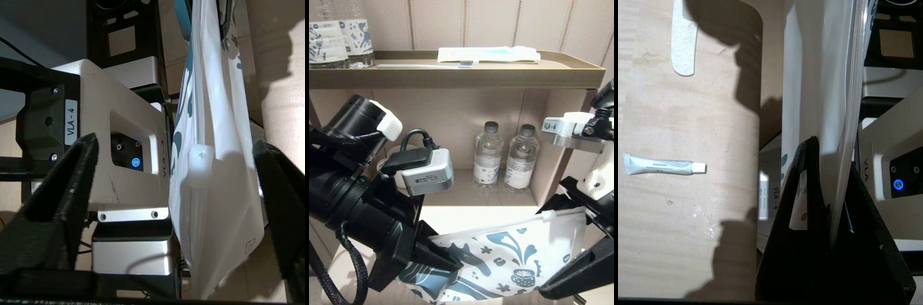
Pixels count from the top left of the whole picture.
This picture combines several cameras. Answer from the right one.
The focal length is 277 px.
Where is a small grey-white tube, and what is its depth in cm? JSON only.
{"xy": [665, 165], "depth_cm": 25.6}
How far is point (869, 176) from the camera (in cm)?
38.3
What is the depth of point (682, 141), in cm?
26.9
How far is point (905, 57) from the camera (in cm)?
45.0
